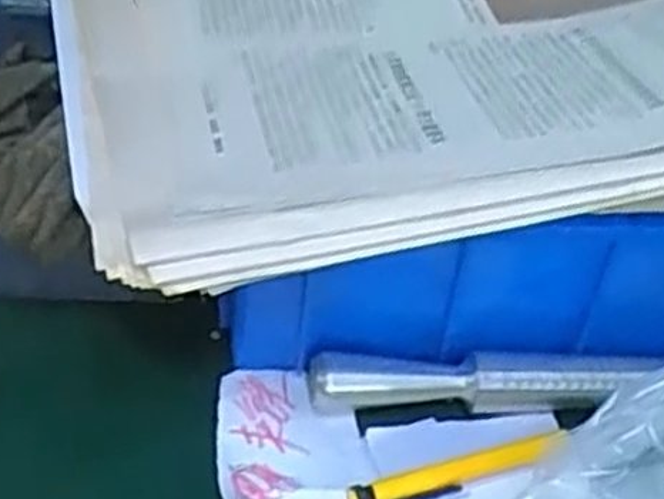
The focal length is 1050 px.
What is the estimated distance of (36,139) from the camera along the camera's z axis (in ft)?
1.24

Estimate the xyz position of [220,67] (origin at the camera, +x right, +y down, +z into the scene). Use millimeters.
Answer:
(-39, -63, 377)

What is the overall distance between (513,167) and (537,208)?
1.5 cm

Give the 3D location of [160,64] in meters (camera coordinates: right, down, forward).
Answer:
(-0.060, -0.064, 0.381)

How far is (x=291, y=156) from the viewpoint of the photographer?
33.4 cm

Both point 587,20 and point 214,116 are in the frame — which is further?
point 587,20

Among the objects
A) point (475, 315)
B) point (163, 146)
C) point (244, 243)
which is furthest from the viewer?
point (475, 315)

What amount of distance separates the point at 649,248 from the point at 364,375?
0.368 ft

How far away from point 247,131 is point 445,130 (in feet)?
0.21

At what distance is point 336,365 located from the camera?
15.14 inches

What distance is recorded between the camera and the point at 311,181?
1.053 ft

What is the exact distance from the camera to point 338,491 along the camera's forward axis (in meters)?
0.36

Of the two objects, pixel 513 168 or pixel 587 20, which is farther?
pixel 587 20

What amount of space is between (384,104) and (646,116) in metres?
0.09

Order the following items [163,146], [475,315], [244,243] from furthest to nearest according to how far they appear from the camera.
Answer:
[475,315] → [163,146] → [244,243]

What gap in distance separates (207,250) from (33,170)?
3.88 inches

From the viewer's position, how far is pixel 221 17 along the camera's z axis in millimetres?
399

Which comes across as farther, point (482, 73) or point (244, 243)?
point (482, 73)

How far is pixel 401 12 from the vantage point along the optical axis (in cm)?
41.2

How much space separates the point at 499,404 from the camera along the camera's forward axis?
39.0 cm

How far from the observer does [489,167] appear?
324mm

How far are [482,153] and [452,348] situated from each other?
0.09 metres

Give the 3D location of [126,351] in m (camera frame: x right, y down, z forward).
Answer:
(-0.081, 0.040, 0.413)
